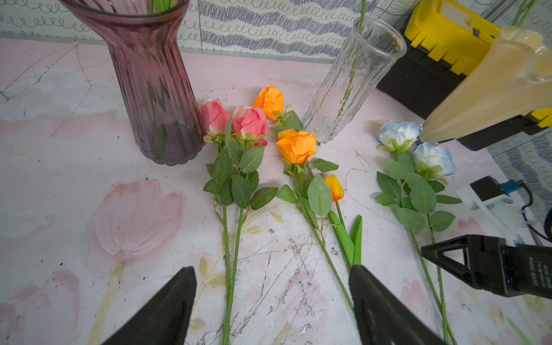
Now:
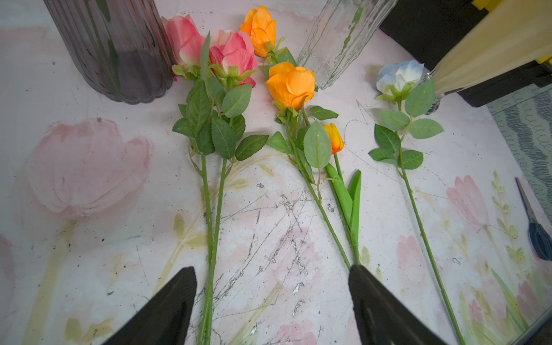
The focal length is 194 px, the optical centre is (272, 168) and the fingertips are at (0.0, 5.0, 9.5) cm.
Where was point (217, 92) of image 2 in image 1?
[236, 151]
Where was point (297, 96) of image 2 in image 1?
[301, 155]
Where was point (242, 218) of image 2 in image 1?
[256, 260]
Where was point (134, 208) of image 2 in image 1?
[168, 251]
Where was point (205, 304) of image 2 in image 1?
[222, 339]
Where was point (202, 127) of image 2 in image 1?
[224, 183]
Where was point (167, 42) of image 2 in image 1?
[200, 118]
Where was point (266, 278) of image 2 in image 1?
[276, 318]
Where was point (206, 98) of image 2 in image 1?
[228, 160]
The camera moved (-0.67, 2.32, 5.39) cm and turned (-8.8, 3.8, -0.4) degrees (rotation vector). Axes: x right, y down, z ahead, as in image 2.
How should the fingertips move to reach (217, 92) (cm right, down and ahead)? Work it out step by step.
Match in image 1: (236, 151)
Lens distortion: small, but non-square pixels can throw off triangulation
Estimated depth ~ 28.1 cm
Right of the camera ~ -7.9 cm
Down from the camera ~ -10.3 cm
Offset = (right, down, depth) - fingertips = (-7.9, -10.3, 28.1) - (0.0, 5.0, 9.5) = (-7.9, -15.3, 18.6) cm
If I closed now, would that point be between the fingertips? no
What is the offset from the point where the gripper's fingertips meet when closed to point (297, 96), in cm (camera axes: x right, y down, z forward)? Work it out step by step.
Match in image 1: (301, 155)
Lens distortion: small, but non-square pixels can throw off triangulation
Estimated depth ~ 26.6 cm
Right of the camera ~ 3.5 cm
Down from the camera ~ -9.2 cm
Offset = (right, down, depth) - fingertips = (3.5, -9.2, 26.6) - (0.0, 5.0, 9.5) = (3.5, -14.2, 17.1) cm
If I closed now, would that point be between the fingertips? no
